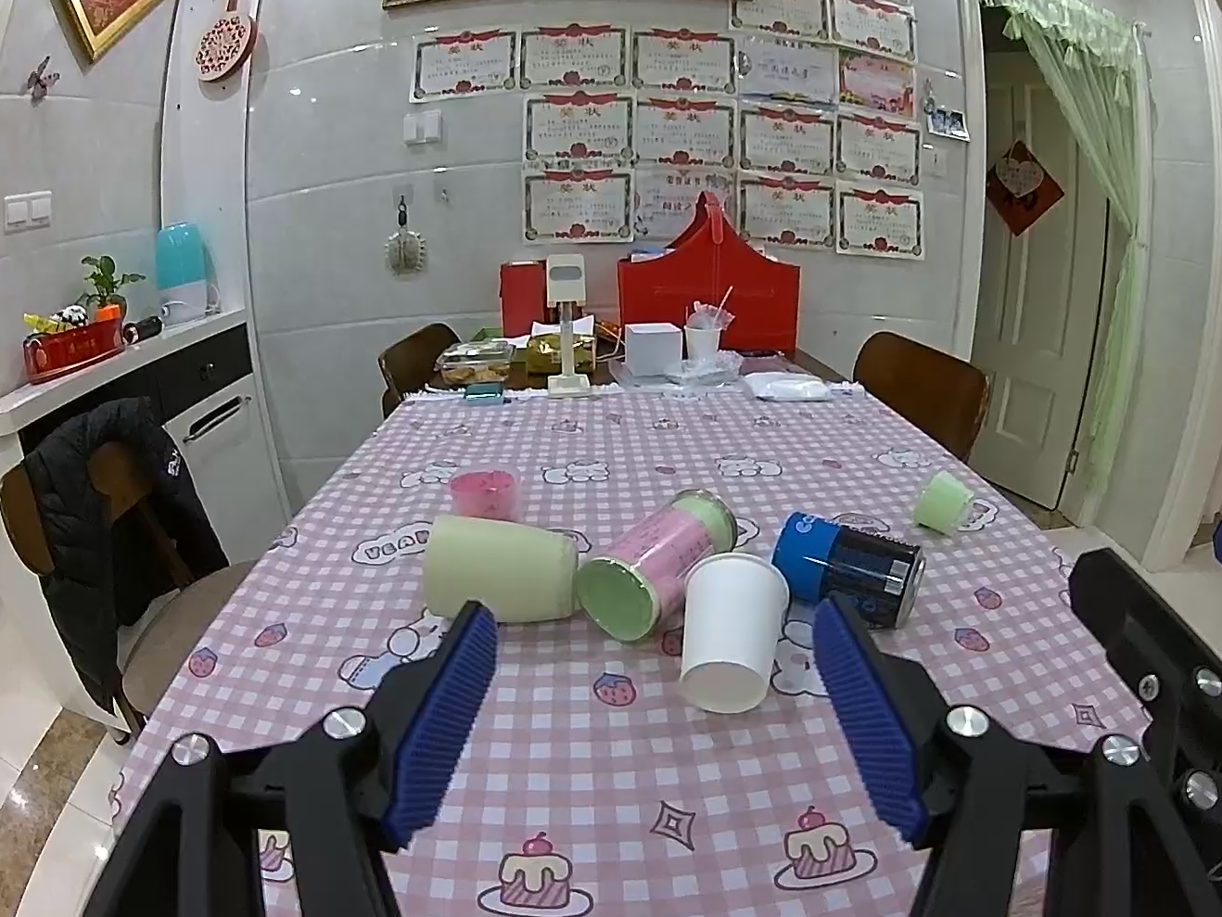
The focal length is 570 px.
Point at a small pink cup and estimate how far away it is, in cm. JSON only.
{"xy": [479, 490], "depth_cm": 47.1}
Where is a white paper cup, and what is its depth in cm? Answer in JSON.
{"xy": [737, 604], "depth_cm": 34.6}
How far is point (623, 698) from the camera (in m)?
0.35
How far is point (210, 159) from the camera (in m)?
1.09
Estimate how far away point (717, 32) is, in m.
1.17
